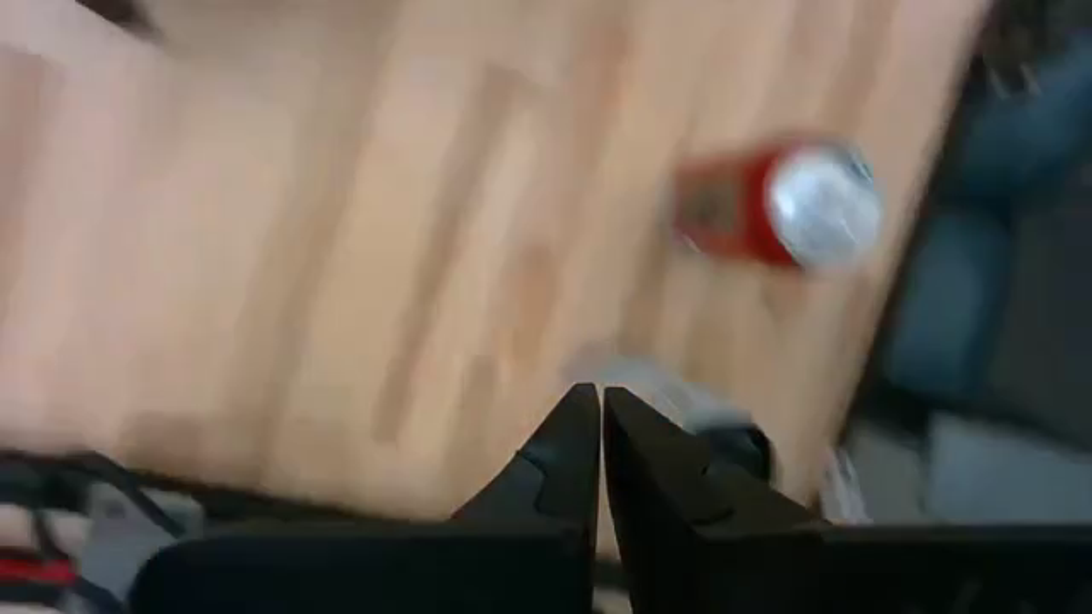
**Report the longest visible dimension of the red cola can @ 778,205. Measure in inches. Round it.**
4 in

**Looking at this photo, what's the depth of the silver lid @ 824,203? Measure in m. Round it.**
0.24 m

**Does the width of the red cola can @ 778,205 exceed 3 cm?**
yes

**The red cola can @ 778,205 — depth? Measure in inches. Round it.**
9 in

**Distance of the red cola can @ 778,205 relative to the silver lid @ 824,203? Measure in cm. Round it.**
2 cm

